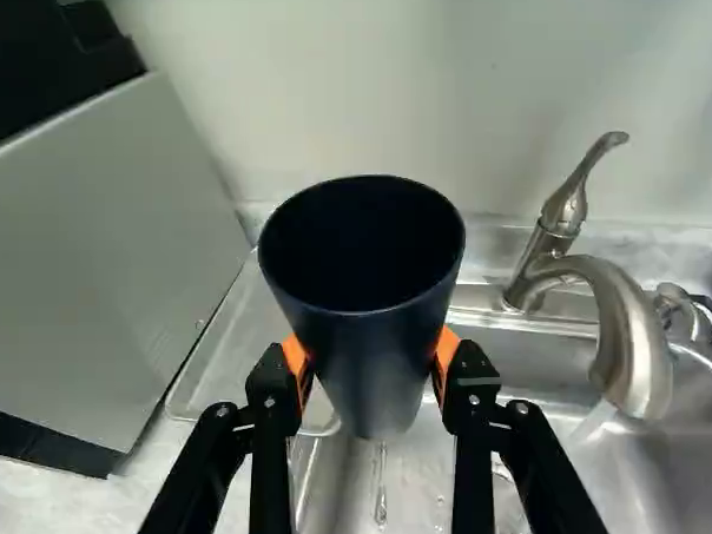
Estimate the camera's range to the faucet near 624,324. Report lengths in millimeters. No need to be exact. Digits only.
=> 197
What's the camera's distance to the spot at pixel 173,496, in millimeters? No need to be exact. Digits only.
=> 88
How far does the camera sit from the spot at pixel 301,64, in millimeters? No need to be exact. Digits only.
=> 376
I'd like the distance from the camera to the spot at pixel 533,316. Report lengths in millimeters. No need to be exact. Digits only.
=> 425
So how much further back is the spot at pixel 618,101 than the spot at pixel 90,165, then, in millimeters? No need to be exact. Digits only.
=> 48
The spot at pixel 216,4 — depth, in millimeters? No need to be exact. Digits only.
=> 348
